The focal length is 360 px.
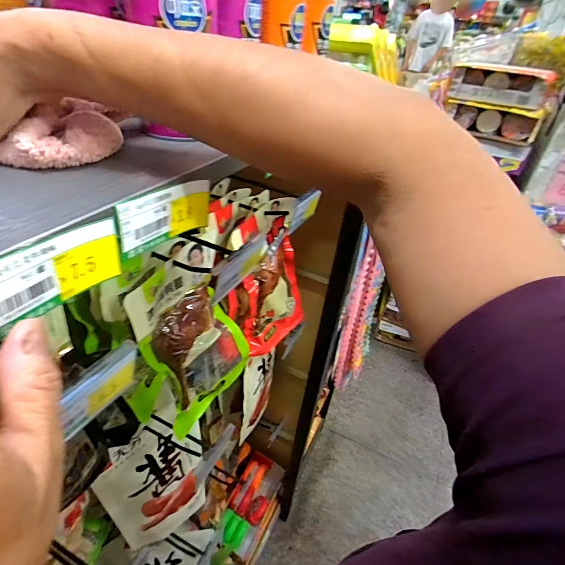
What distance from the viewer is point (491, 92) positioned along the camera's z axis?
1.268m

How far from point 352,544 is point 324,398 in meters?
0.470

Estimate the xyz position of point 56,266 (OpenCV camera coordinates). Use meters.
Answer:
(-0.113, -0.008, 0.178)

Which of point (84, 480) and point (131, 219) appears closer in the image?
point (131, 219)

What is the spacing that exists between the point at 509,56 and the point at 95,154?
2.053 m

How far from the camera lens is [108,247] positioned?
0.202 m

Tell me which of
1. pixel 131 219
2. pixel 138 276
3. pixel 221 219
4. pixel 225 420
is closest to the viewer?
pixel 131 219

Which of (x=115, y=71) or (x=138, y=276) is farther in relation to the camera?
(x=138, y=276)

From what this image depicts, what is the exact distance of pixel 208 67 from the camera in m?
0.179

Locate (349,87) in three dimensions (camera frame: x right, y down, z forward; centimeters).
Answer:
(3.3, -9.7, 17.7)

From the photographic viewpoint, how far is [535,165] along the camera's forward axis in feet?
4.454

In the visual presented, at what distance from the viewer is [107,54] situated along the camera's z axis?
0.599 feet

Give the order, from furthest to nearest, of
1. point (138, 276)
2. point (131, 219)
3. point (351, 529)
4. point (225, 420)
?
point (351, 529) → point (225, 420) → point (138, 276) → point (131, 219)

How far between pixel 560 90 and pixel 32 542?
1.795 metres

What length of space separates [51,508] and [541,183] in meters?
1.695

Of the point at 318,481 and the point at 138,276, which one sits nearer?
the point at 138,276

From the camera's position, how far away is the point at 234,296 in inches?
19.66

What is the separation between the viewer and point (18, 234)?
6.41 inches

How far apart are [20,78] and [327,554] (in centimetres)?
141.3

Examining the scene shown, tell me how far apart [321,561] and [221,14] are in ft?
4.613

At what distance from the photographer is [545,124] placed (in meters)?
1.340

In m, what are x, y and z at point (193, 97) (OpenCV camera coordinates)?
(-0.047, -0.097, 0.187)

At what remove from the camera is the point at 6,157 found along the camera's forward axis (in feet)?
0.707
